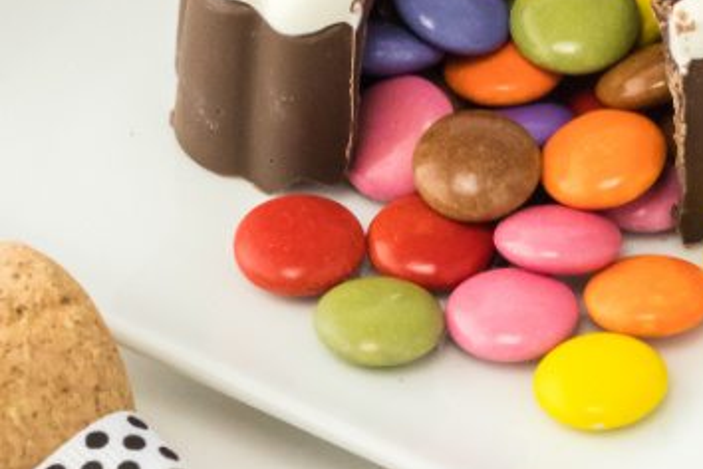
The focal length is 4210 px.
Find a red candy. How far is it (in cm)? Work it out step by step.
Location: (298, 245)
Opposite edges: (233, 249), (362, 241)
Apparent size = √((362 - 233)² + (249 - 241)²) = 129 px
True size ≈ 1.5 cm
Depth = focal length × true size / apparent size = 4210 × 1.5 / 129 = 49.0 cm
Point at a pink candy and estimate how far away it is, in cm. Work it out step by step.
Location: (511, 314)
Opposite edges: (447, 318), (578, 311)
Apparent size = √((578 - 447)² + (318 - 311)²) = 131 px
True size ≈ 1.5 cm
Depth = focal length × true size / apparent size = 4210 × 1.5 / 131 = 48.2 cm
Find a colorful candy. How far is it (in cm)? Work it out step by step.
Location: (600, 382)
Opposite edges: (535, 388), (666, 376)
Apparent size = √((666 - 535)² + (388 - 376)²) = 132 px
True size ≈ 1.5 cm
Depth = focal length × true size / apparent size = 4210 × 1.5 / 132 = 47.8 cm
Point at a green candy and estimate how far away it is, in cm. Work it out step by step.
Location: (378, 322)
Opposite edges: (314, 318), (441, 324)
Apparent size = √((441 - 314)² + (324 - 318)²) = 127 px
True size ≈ 1.4 cm
Depth = focal length × true size / apparent size = 4210 × 1.4 / 127 = 46.4 cm
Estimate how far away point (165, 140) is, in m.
0.507
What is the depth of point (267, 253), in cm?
48.5
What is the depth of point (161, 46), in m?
0.520
